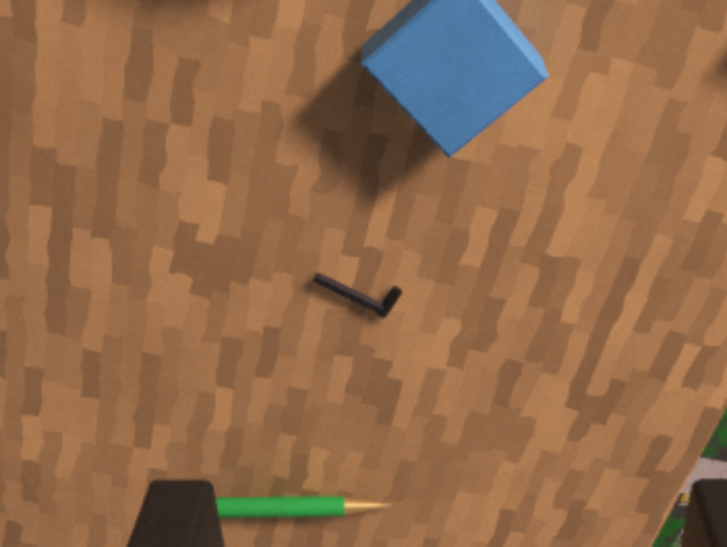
I'd like the distance from the camera to the hex key at (361, 297). Give it in centimetres.
Answer:
Close to 40.1 cm.
Tell me how far into the scene the point at (500, 247) sits, measured from the camera. Give it in centimetres.
Answer:
It's roughly 39.2 cm from the lens.
quick q: the pen at (293, 506) under 30 cm from the cam?
Answer:
No
